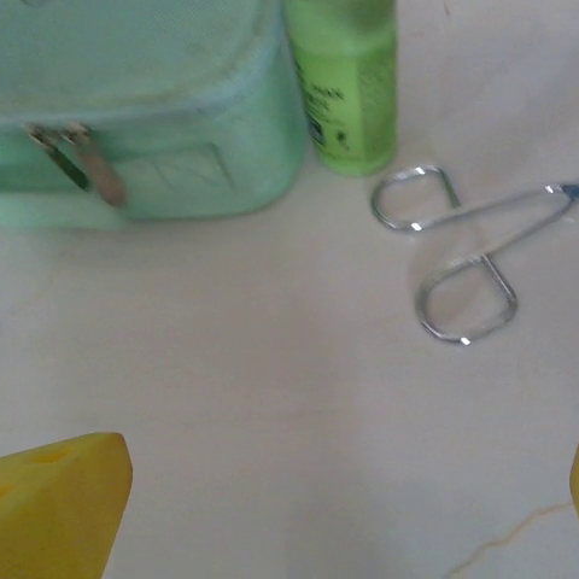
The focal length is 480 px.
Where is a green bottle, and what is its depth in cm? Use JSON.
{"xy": [343, 39], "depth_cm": 19.2}
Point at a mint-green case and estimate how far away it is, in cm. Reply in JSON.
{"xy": [182, 93], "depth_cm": 19.2}
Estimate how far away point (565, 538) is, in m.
0.191
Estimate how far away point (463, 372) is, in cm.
22.3
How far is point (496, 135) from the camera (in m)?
0.277
